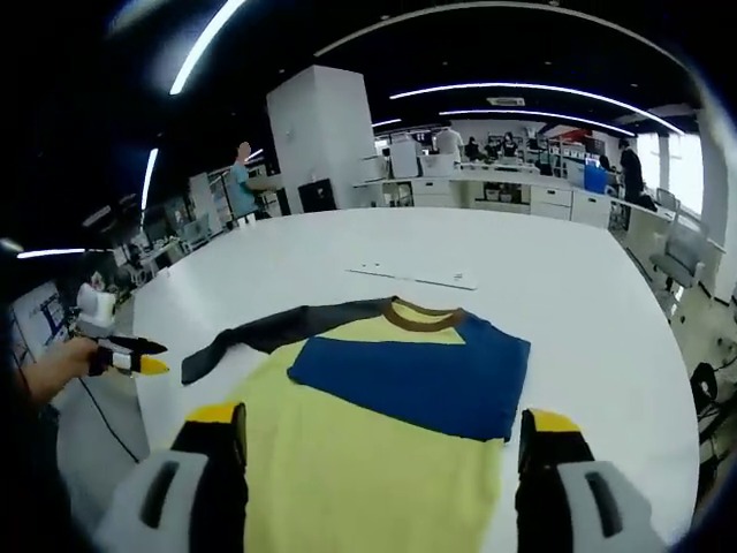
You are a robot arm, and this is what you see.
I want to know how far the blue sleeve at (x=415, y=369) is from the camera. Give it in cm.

That's 29.0 cm.

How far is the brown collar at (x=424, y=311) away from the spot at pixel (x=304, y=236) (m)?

Close to 0.723 m.

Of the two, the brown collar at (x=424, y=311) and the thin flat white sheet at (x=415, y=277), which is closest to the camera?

That's the brown collar.

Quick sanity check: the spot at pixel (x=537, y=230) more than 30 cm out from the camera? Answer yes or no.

yes

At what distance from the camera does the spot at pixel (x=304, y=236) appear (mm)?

943 mm.

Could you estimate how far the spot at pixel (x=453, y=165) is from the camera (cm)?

Somewhere near 209.2 cm.

